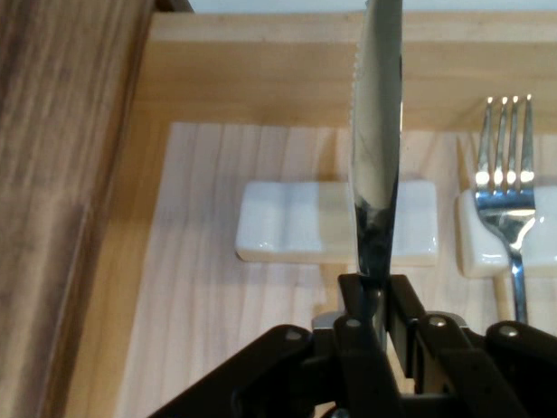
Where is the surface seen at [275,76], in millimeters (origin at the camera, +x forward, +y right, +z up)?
(283, -2, 68)

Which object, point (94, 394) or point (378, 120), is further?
point (94, 394)

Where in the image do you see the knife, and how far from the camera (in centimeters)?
(376,158), 16.4 centimeters

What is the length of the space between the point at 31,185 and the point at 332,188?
0.153 metres

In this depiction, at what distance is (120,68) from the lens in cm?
23.9

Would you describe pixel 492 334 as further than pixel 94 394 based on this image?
No

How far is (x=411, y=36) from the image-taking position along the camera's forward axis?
243mm

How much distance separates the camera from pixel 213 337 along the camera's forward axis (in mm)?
303

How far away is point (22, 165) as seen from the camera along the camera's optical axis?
0.753ft

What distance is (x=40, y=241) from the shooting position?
0.216 meters

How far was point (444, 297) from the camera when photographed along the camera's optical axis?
29.8 cm

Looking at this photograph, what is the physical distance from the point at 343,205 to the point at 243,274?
6.9 centimetres

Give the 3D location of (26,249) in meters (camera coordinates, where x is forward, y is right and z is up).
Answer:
(0.216, -0.099, -0.016)

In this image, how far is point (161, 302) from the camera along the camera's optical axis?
0.313m

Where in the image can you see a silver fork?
(505, 175)

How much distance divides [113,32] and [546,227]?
0.231 meters

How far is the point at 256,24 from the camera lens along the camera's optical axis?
258 mm

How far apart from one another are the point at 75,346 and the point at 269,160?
0.162 meters

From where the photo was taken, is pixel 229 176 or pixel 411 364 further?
pixel 229 176
